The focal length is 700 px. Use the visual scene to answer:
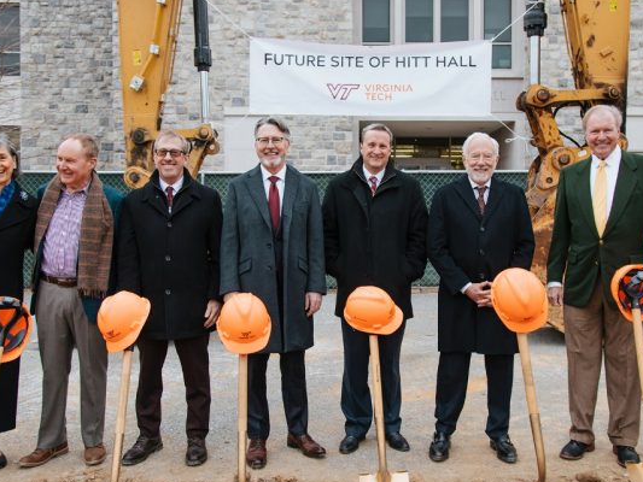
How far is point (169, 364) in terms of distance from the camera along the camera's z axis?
6.72m

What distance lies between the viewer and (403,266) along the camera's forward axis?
4.21m

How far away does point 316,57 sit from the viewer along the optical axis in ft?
28.5

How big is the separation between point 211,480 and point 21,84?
47.7 feet

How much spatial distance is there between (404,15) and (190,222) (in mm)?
12410

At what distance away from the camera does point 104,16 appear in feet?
52.2

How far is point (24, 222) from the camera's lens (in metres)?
4.16

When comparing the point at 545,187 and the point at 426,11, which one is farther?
the point at 426,11

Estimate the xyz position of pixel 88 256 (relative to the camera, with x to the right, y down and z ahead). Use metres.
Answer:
(-1.31, 0.08, 4.02)

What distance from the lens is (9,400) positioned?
4.11 metres

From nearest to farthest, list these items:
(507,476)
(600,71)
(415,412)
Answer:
(507,476)
(415,412)
(600,71)

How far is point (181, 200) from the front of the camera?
4169 mm

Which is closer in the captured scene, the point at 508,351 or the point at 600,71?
the point at 508,351

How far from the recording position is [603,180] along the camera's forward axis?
4.02m

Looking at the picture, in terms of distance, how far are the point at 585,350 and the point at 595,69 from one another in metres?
3.53

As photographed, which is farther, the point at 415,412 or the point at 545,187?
the point at 545,187

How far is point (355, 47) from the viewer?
8.83 m

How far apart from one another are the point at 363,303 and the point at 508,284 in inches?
28.8

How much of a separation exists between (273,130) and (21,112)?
543 inches

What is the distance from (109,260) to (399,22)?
40.9 feet

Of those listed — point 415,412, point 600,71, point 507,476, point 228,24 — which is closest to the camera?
point 507,476

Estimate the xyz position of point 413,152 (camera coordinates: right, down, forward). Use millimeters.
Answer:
(2250, -2174, 17060)

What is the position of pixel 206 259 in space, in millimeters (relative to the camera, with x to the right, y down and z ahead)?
(-678, 110, 4193)
